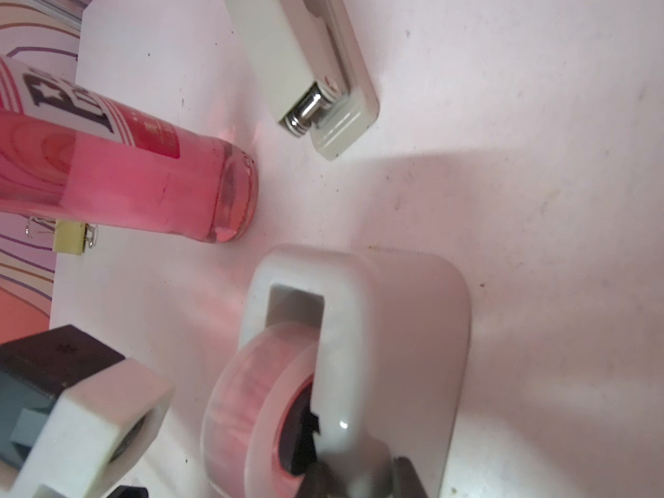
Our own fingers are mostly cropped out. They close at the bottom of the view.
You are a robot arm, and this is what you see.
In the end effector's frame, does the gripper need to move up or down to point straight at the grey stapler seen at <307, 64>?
Up.
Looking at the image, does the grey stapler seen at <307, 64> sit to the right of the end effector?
No
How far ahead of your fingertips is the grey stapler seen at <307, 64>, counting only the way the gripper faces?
85 millimetres forward.
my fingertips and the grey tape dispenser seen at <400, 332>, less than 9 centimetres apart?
Yes
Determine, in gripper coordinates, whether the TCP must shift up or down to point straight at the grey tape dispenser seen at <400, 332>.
Up.
